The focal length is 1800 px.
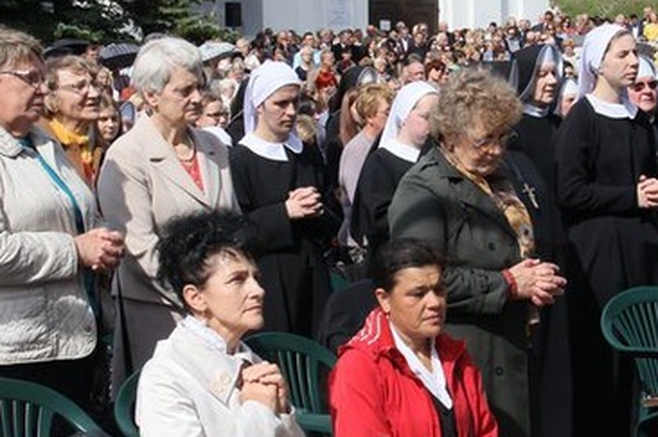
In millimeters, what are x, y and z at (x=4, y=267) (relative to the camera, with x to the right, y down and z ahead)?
(-1096, 166, 6171)

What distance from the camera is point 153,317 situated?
7.26 metres

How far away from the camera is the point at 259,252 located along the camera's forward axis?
18.4 ft

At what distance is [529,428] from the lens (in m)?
6.50

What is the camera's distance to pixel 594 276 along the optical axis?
329 inches

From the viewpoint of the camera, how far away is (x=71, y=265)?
20.7 feet

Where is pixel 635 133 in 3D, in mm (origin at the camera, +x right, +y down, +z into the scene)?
(1456, -403, 8521)

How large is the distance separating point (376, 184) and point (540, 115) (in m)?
1.45

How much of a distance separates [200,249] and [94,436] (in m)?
0.78

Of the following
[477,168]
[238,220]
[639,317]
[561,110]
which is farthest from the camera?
[561,110]

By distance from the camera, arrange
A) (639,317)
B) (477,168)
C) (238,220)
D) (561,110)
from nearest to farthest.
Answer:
(238,220) < (477,168) < (639,317) < (561,110)

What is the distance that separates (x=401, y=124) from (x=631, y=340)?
1411 millimetres

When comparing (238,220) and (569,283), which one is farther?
(569,283)

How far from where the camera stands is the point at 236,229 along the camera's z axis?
550 cm

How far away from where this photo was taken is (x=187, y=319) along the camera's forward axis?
18.0ft

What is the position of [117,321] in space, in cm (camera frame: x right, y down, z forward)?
(-86, 42, 740)

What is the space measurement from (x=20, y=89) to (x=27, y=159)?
247 millimetres

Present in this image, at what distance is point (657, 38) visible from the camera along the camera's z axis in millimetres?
36334

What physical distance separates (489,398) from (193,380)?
59.5 inches

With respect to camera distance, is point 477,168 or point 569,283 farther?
point 569,283

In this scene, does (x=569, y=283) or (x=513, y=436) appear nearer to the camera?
(x=513, y=436)

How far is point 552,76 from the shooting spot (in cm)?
897

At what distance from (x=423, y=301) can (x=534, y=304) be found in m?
0.86
